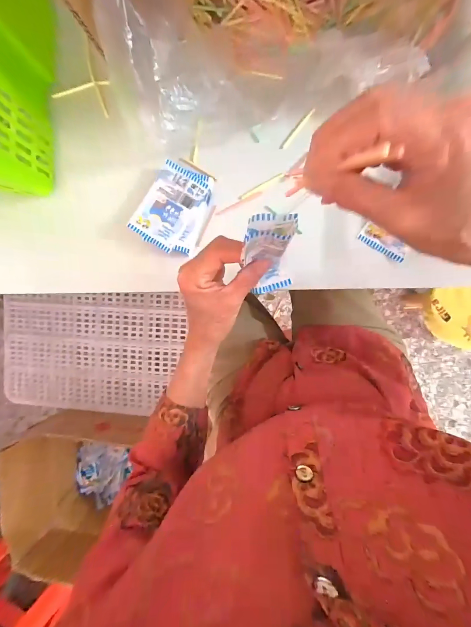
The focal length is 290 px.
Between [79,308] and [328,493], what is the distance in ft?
2.581

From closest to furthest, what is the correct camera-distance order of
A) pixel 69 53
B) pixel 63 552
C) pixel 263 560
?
1. pixel 263 560
2. pixel 69 53
3. pixel 63 552

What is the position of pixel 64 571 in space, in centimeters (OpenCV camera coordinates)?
(-52.5, 79.2, 87.7)

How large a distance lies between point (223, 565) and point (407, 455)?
0.537ft

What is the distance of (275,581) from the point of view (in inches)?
7.15

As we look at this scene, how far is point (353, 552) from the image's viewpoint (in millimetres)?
188

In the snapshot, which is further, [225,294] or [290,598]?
[225,294]

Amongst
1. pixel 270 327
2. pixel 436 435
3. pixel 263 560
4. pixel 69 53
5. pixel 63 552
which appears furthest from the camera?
pixel 63 552

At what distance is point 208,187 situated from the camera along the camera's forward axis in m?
0.384

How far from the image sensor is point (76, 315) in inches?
31.63

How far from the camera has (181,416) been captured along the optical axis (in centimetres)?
33.0

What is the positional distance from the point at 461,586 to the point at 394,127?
0.245 meters

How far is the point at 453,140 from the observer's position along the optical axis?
0.422 ft

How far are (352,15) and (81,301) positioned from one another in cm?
80.2

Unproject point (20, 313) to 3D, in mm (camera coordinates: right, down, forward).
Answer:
(-610, 1, 813)

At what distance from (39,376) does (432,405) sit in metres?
1.308

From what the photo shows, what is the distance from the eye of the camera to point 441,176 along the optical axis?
0.458 feet

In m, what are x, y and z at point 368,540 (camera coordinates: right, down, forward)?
(0.090, 0.152, 0.192)

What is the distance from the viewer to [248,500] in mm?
241

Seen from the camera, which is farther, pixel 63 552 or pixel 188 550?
pixel 63 552

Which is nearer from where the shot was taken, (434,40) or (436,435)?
(436,435)

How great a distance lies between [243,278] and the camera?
0.280 meters

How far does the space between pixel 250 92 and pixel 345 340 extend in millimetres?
380
